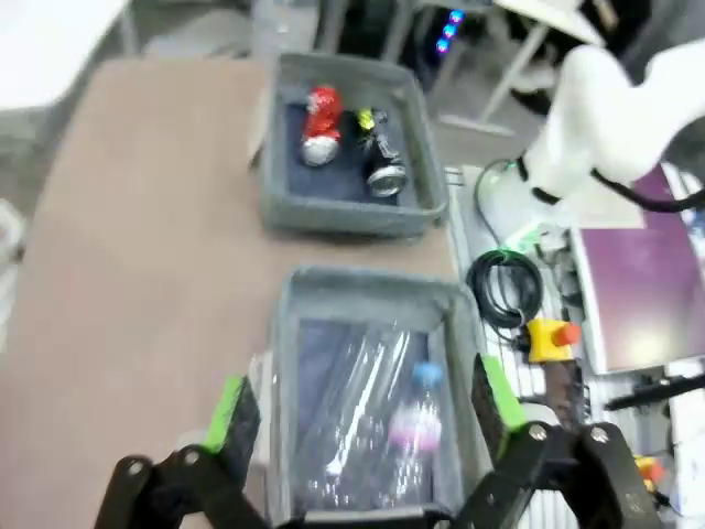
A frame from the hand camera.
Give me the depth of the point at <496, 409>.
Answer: Approx. 11.1 centimeters.
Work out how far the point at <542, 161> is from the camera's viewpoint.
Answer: Approx. 59.7 centimeters.
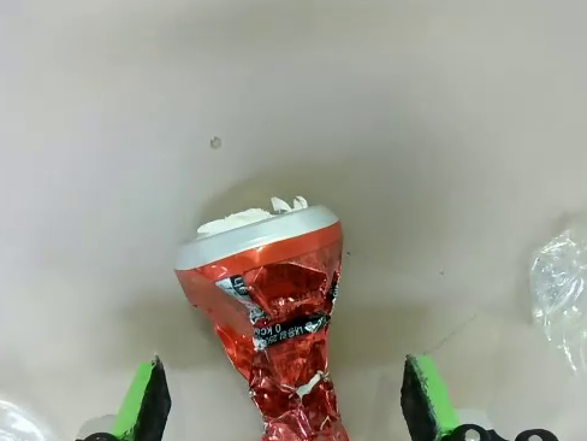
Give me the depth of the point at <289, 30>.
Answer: Approx. 14.1 centimeters.
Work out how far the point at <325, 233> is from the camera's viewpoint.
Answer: Approx. 11.6 centimeters.
